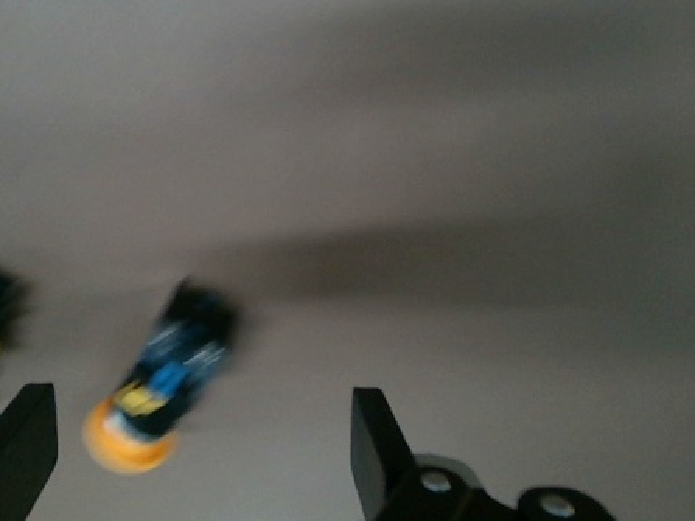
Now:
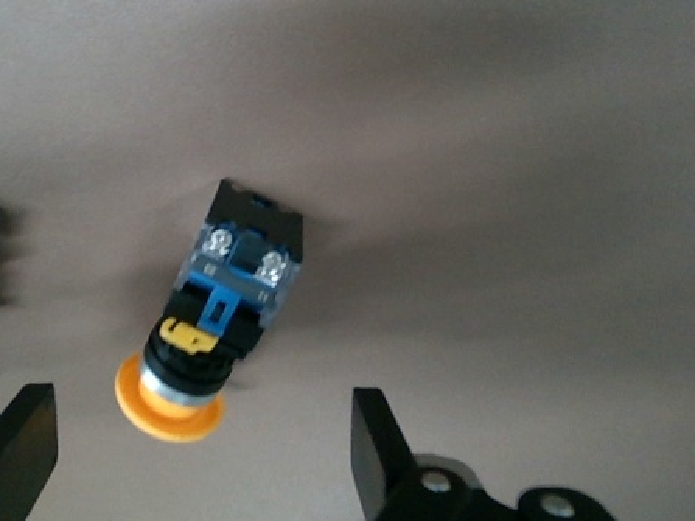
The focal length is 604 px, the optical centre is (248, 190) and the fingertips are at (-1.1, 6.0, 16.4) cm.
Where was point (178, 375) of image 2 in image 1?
[134, 423]
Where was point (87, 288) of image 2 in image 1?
[80, 342]
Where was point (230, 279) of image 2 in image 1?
[177, 359]
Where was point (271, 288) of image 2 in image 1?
[211, 366]
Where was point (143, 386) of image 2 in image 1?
[105, 432]
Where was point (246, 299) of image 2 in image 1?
[190, 373]
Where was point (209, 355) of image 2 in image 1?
[154, 413]
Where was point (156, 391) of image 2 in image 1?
[116, 434]
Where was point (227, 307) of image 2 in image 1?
[173, 380]
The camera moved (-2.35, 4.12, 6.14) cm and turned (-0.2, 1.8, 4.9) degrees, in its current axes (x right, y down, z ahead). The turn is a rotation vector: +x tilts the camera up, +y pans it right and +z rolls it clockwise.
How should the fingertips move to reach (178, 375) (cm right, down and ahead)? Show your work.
In image 1: (134, 423)
Lens distortion: small
With the camera's turn undone = (134, 423) rotated by (0.2, -1.8, -4.9) degrees = (135, 432)
Parallax in y = 432 - 375 = 57 px
Pixels from centre = 432 - 190 = 242 px
Depth = (focal length * move down - pixels from centre * move ahead) / parallax = (604 * 4.12 - 242 * 6.14) / 57 = (2488.48 - 1485.88) / 57 = 1002.6 / 57 = 17.6 cm
Right of the camera = (x - centre x) * depth / focal length = (178 - 248) * 17.6 / 604 = -2.0 cm
Down from the camera = (y - centre y) * depth / focal length = (375 - 190) * 17.6 / 604 = 5.4 cm
From the fingertips = (right, down, depth) - fingertips = (-2.0, 5.4, 17.6) - (-1.1, 6.0, 16.4) = (-0.9, -0.6, 1.2) cm
Is that point where the fingertips would close? maybe
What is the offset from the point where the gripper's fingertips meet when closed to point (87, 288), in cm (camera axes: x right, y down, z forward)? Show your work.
In image 1: (80, 342)
Lens distortion: small
With the camera's turn undone = (80, 342) rotated by (0.2, -1.8, -4.9) degrees = (73, 356)
Parallax in y = 356 - 288 = 68 px
Pixels from centre = 356 - 190 = 166 px
Depth = (focal length * move down - pixels from centre * move ahead) / parallax = (604 * 4.12 - 166 * 6.14) / 68 = (2488.48 - 1019.24) / 68 = 1469.24 / 68 = 21.6 cm
Right of the camera = (x - centre x) * depth / focal length = (87 - 248) * 21.6 / 604 = -5.8 cm
Down from the camera = (y - centre y) * depth / focal length = (288 - 190) * 21.6 / 604 = 3.5 cm
From the fingertips = (right, down, depth) - fingertips = (-5.8, 3.5, 21.6) - (-1.1, 6.0, 16.4) = (-4.7, -2.5, 5.2) cm
Is that point where the fingertips would close? no
